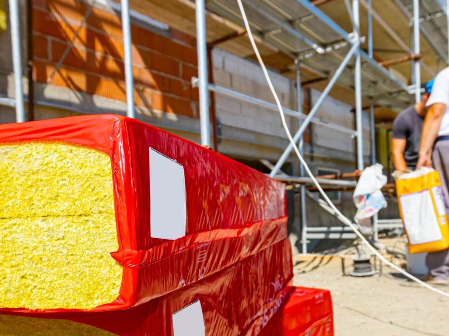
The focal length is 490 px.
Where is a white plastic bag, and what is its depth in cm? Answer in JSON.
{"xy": [369, 194], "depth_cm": 330.1}
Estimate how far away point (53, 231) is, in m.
0.910
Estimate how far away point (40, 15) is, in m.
3.151
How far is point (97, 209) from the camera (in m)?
0.887
